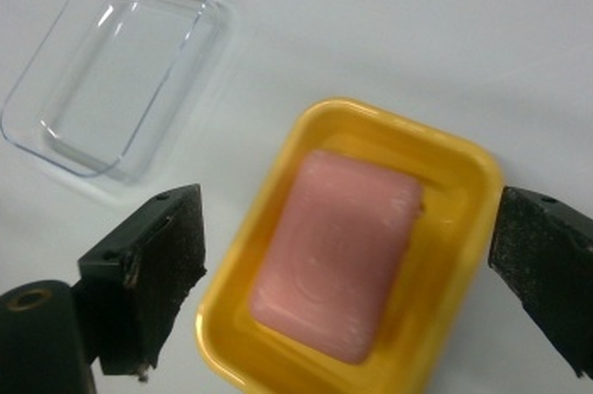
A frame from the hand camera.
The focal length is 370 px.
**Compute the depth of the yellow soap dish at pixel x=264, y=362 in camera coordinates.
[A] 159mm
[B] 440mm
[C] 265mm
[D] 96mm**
A

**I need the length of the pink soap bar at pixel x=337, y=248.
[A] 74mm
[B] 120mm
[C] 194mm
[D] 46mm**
A

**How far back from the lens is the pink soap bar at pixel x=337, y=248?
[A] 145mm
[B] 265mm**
A

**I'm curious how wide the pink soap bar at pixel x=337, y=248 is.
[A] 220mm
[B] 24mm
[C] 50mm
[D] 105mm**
C

